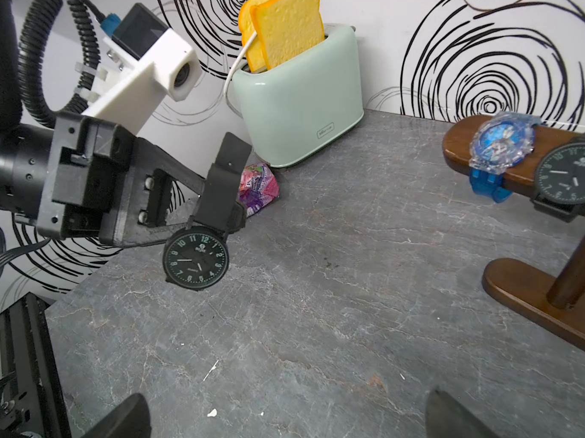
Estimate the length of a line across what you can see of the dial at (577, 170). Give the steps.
Physical span ≈ 3.8 cm
Edge pixels: (577, 142), (577, 204)
Span in pixels = 204 − 142 = 62 px
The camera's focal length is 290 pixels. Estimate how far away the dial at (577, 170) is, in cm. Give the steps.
Depth = focal length × physical span ÷ span in pixels = 290 × 3.8 ÷ 62 = 17.8 cm
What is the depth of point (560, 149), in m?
0.191
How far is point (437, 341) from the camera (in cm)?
29.0
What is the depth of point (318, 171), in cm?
53.0
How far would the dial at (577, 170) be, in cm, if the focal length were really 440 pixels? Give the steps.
Depth = focal length × physical span ÷ span in pixels = 440 × 3.8 ÷ 62 = 27.0 cm
